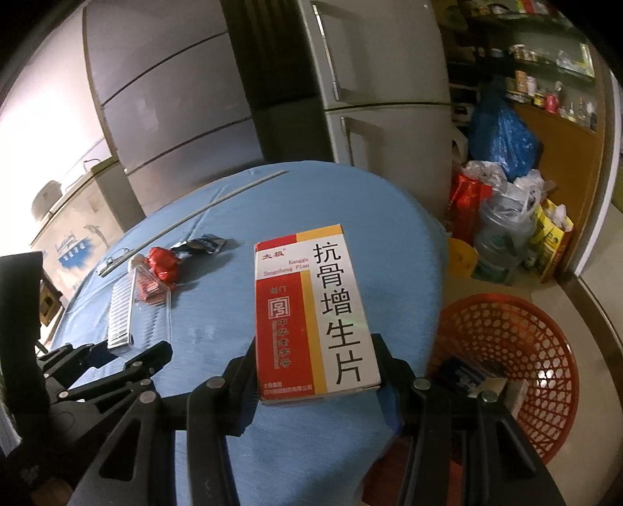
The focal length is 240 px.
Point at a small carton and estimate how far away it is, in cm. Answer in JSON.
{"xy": [314, 348], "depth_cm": 9.0}
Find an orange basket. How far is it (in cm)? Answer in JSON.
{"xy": [505, 329], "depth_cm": 27.1}
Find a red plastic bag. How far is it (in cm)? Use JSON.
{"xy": [468, 192], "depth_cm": 88.2}
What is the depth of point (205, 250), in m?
0.394
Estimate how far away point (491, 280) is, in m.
0.849
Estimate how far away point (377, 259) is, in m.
0.285
